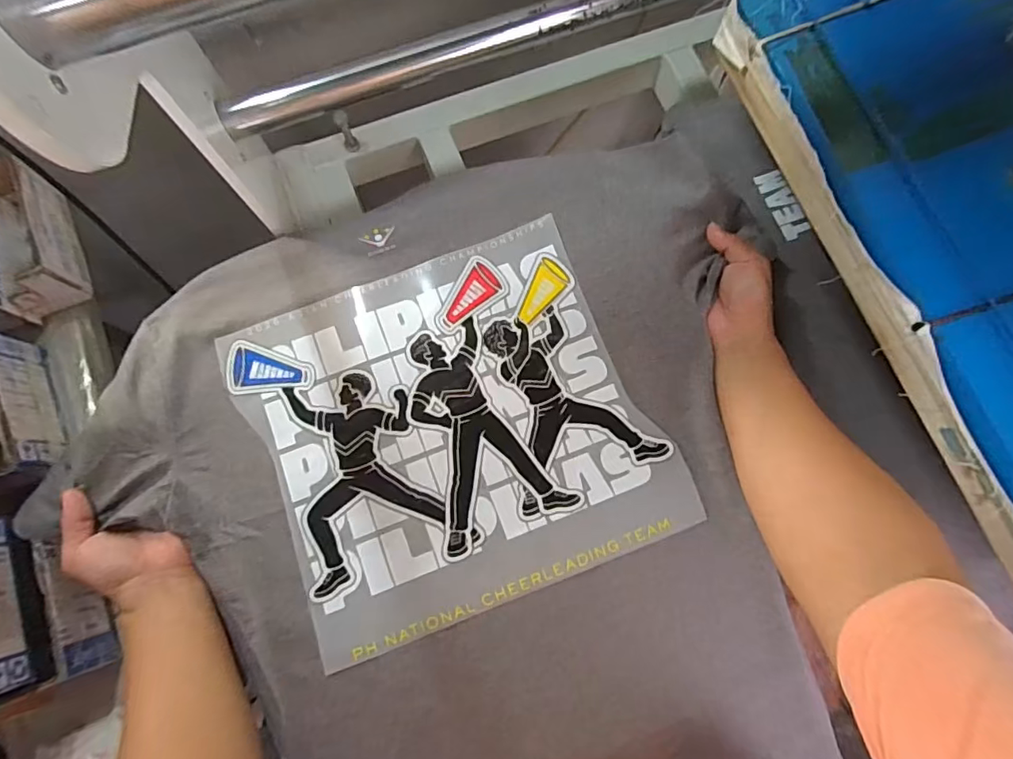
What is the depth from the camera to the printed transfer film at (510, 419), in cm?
46.1
